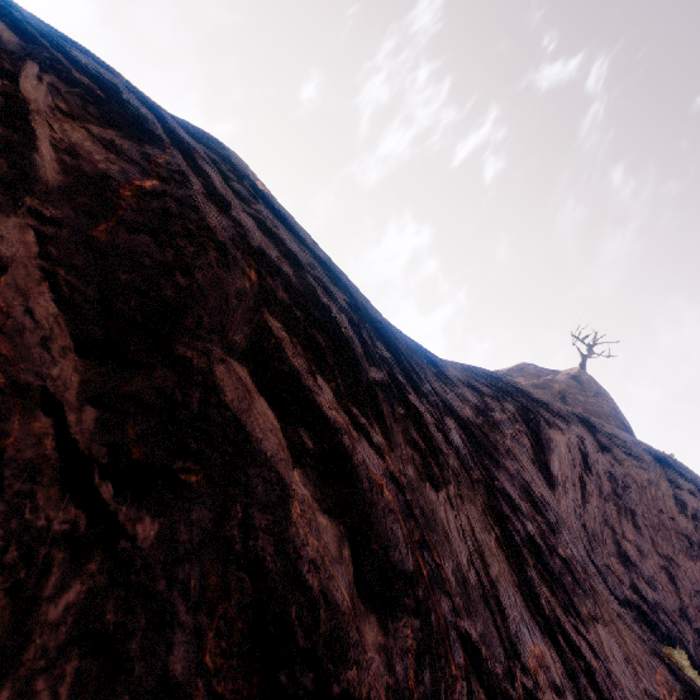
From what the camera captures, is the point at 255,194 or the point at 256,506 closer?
the point at 256,506

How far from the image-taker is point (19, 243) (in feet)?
2.57

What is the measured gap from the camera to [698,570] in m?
10.5

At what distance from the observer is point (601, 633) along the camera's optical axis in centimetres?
358

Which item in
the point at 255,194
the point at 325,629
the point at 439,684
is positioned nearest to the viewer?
the point at 325,629

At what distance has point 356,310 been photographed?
2.64 metres

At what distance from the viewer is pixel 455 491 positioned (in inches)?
90.8

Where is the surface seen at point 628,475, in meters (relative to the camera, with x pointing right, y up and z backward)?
(7.44, -3.39, -11.22)

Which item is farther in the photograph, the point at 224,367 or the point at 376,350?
the point at 376,350

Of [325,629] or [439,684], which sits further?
[439,684]

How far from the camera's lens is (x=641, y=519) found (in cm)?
1033

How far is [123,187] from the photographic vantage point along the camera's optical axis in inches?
44.4

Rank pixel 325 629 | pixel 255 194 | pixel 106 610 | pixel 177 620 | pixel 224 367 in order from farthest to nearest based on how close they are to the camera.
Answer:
1. pixel 255 194
2. pixel 224 367
3. pixel 325 629
4. pixel 177 620
5. pixel 106 610

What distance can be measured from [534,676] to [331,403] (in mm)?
1595

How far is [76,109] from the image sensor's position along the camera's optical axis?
46.1 inches

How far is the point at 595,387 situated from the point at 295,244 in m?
25.6

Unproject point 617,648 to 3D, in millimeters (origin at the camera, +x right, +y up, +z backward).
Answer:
(2335, -2629, -3616)

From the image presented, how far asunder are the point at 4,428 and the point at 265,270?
1.11 m

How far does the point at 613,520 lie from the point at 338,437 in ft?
35.9

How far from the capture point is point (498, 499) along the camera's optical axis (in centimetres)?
331

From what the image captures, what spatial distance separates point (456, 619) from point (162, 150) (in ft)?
6.50

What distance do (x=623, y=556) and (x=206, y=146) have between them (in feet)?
36.6

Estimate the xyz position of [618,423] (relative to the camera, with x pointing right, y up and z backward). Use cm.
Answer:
(1347, -375, -2113)
